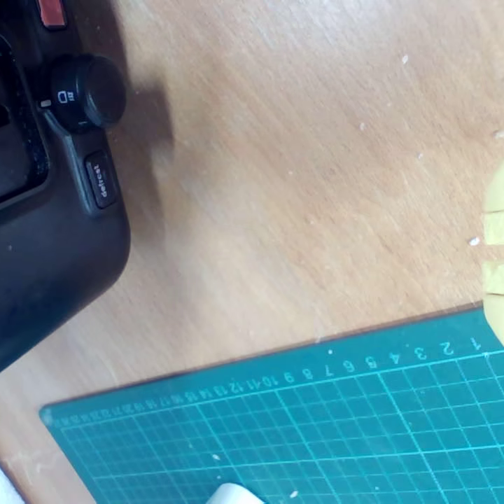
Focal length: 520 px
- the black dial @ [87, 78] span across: 3.8 cm
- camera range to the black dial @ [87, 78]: 24.7 cm
